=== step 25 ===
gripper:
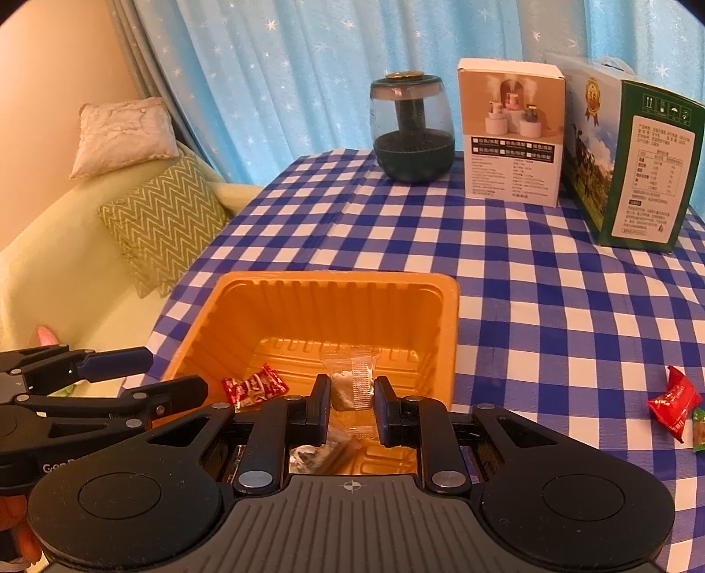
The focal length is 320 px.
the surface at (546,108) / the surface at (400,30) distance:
43.6 centimetres
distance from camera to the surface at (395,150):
44.4 centimetres
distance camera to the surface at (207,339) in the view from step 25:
26.3 centimetres
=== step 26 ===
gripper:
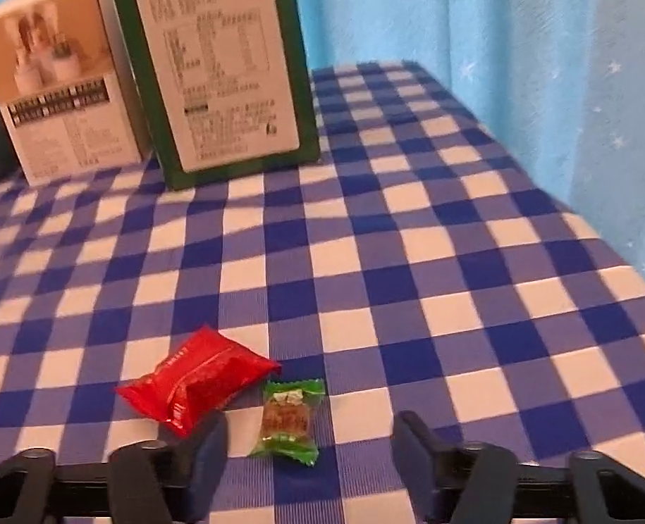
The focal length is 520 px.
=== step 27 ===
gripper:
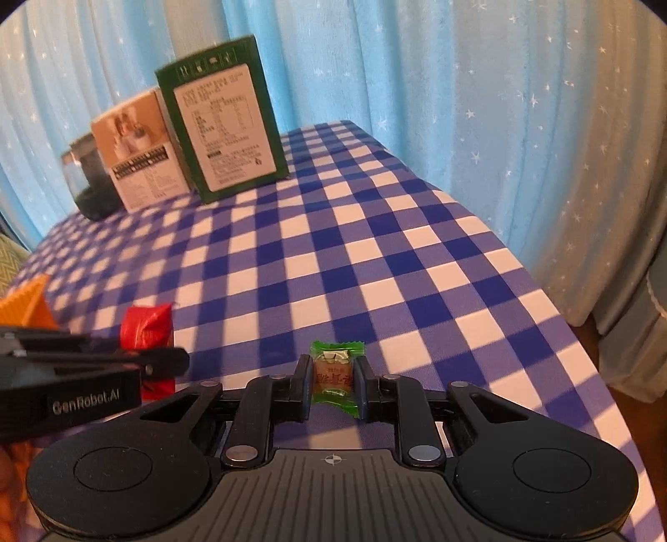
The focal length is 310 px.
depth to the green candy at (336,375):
12.5 centimetres
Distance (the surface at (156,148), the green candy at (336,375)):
45.8 centimetres
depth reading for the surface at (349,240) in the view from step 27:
28.5 centimetres
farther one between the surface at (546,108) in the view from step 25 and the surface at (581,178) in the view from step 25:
The surface at (581,178) in the view from step 25
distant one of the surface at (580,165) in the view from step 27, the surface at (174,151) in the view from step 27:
The surface at (580,165) in the view from step 27
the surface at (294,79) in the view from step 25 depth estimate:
73.5 centimetres
